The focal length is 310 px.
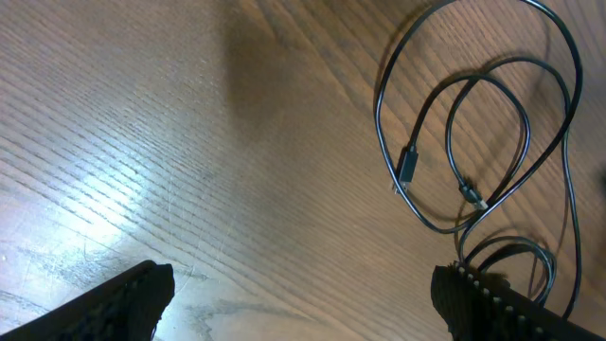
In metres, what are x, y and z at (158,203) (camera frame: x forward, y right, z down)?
(0.225, -0.108, 0.024)

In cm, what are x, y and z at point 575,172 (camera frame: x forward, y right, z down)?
(34.4, 30.5, 0.2)

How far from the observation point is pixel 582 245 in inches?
15.03

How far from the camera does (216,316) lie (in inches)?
10.31

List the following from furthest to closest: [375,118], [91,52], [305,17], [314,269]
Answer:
[314,269]
[375,118]
[305,17]
[91,52]

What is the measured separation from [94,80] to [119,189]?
0.074 meters

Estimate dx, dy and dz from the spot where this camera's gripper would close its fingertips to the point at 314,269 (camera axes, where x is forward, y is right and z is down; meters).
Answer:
(0.182, 0.010, 0.055)

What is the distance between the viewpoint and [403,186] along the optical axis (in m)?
0.281

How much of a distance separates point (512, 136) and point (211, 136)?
0.287 meters

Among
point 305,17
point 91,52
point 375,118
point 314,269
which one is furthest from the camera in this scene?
point 314,269

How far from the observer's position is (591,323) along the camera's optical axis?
43.1 centimetres

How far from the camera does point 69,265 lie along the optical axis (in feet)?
0.716

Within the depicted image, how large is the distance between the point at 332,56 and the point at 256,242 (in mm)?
161

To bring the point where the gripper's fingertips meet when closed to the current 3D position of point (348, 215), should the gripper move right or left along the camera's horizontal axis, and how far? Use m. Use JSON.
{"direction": "right", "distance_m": 0.040}

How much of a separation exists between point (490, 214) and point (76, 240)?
373 mm

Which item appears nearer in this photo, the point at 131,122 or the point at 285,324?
the point at 131,122

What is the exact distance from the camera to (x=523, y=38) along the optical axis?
0.279 m

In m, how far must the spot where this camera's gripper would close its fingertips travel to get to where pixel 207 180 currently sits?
0.156

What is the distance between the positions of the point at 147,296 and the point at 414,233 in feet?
0.857

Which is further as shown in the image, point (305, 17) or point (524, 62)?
point (524, 62)

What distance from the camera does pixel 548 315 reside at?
6.4 centimetres

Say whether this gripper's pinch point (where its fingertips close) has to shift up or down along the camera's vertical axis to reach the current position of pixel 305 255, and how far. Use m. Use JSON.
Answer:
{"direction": "down", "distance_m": 0.041}

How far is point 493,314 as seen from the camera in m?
0.076

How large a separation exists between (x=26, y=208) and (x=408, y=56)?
29.9cm

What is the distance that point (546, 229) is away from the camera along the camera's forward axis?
1.165 ft

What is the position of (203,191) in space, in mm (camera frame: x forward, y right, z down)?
(232, -77, 16)

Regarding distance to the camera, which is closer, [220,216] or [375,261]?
[220,216]
